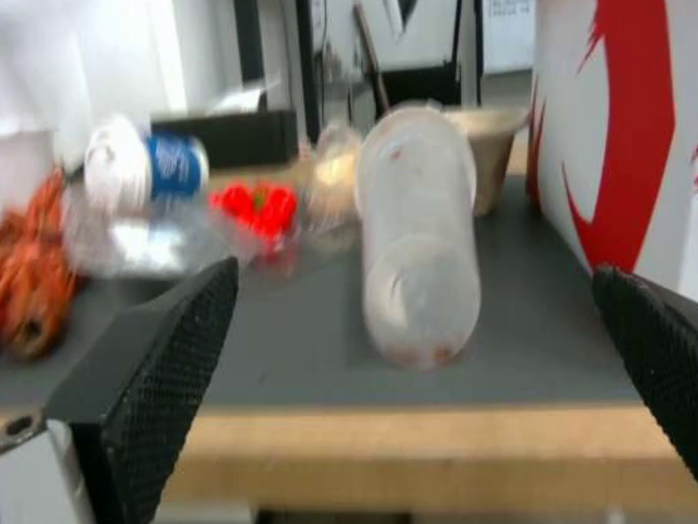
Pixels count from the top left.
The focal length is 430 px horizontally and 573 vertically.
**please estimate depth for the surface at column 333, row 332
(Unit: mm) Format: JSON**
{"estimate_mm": 262}

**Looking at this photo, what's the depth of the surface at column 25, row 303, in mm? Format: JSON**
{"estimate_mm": 272}

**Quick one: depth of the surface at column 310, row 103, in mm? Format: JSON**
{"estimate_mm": 1412}

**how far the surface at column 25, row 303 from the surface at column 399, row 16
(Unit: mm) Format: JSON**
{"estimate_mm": 1128}

